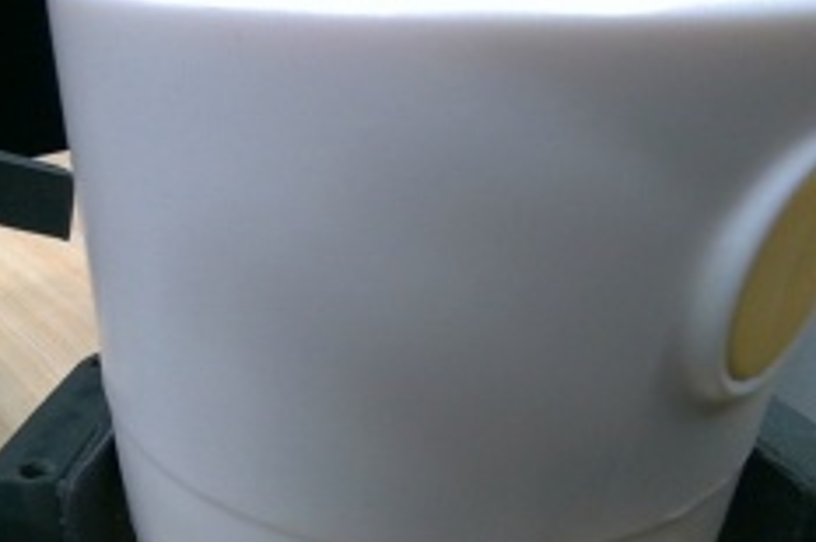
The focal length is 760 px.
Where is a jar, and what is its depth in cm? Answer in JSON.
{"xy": [425, 271], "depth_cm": 4.4}
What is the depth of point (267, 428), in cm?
5.3
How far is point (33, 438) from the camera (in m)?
0.076
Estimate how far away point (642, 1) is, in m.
0.038
